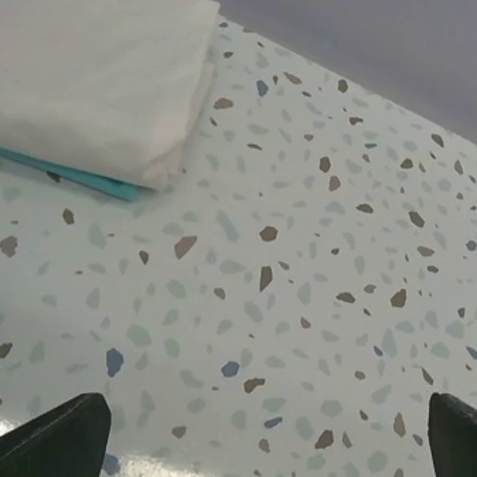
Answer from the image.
- If the hand sits mid-frame, which side of it, left or right, has more room to spare because of the teal shirt seen at (113, 184)?
- right
- If a pan meant to centre the white shirt seen at (20, 57) went the wrong way, which edge of the view would the white shirt seen at (20, 57) drift toward, left or right?
- left
- For the teal shirt seen at (113, 184) to come late in a sideways sweep across the picture, which side should the sweep start on, left or right?
- right
